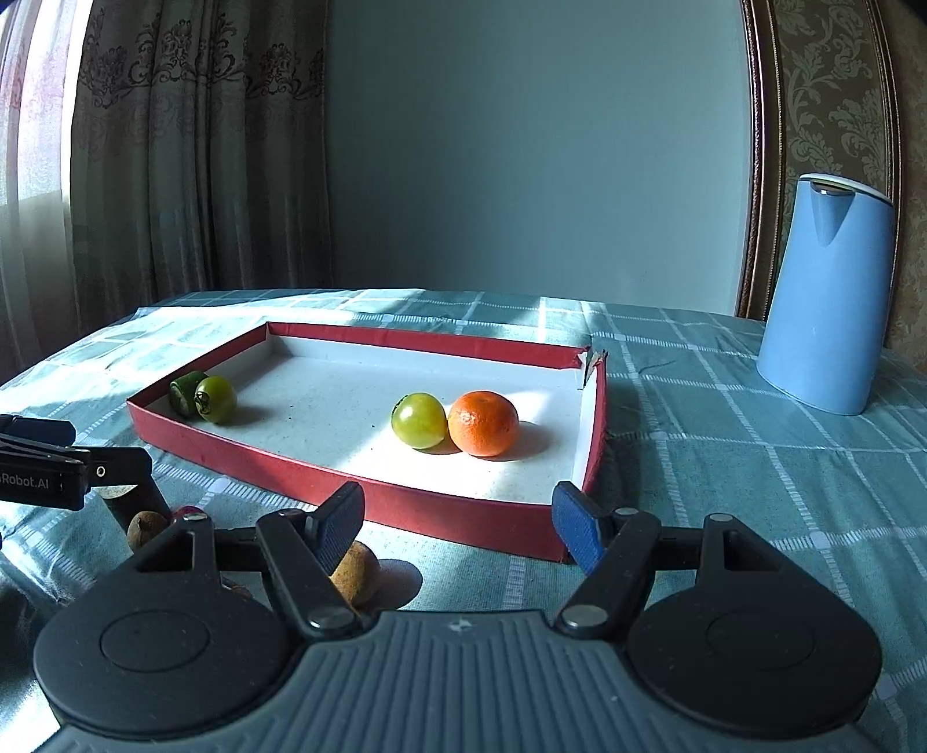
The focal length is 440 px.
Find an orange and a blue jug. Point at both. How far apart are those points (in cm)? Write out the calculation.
Orange: at (481, 419), depth: about 25.3 cm
Blue jug: at (828, 312), depth: about 29.7 cm
Gap in the image plane: about 35.1 cm
Depth gap = 29.7 - 25.3 = 4.4 cm
Total distance = sqrt(gap in the image plane^2 + depth gap^2) = sqrt(35.1^2 + 4.4^2) = 35.4 cm
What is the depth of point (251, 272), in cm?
104.5
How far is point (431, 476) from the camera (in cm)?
24.8
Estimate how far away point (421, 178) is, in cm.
113.0
